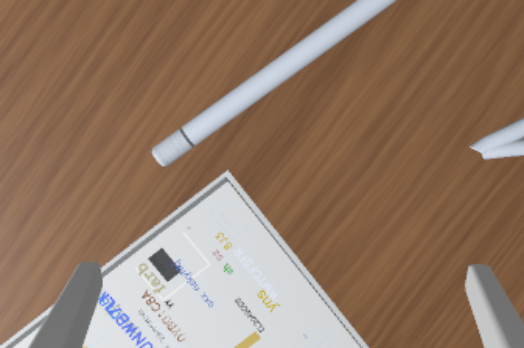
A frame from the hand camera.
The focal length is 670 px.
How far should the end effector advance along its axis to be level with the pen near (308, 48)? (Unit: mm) approx. 87 mm
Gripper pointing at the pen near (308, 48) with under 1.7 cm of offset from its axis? no
